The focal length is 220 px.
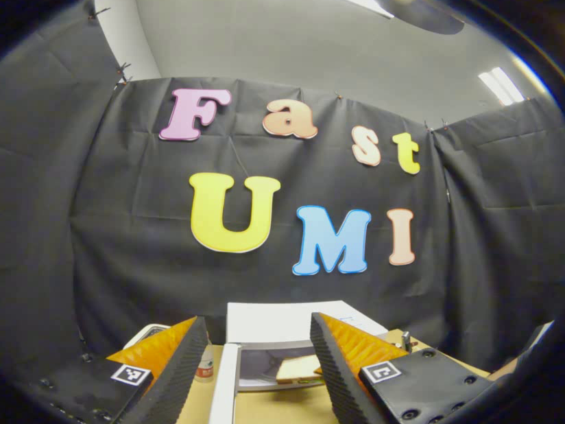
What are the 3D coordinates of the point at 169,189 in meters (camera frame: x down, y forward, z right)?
(-0.100, 0.748, -0.427)

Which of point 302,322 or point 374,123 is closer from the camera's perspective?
point 302,322

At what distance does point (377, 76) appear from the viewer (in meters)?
1.912

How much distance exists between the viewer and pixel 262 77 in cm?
214.5

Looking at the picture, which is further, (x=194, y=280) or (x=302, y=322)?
(x=194, y=280)

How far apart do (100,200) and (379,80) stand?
287.0 centimetres

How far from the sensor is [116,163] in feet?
2.220

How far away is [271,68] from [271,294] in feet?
8.320

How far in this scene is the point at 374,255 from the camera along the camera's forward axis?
95.0 cm

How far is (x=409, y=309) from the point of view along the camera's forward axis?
884mm

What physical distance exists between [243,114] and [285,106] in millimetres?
226

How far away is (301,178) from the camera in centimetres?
93.0

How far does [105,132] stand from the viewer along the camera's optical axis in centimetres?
66.2

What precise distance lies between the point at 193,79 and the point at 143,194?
750 mm

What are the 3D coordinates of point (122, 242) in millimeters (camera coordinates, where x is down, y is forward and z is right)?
(124, 645, -586)

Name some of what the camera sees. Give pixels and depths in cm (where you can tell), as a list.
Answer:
- microwave [292,322]: 53.9 cm
- swung-out door [221,401]

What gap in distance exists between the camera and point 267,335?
450 millimetres

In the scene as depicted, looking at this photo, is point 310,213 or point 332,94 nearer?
point 310,213
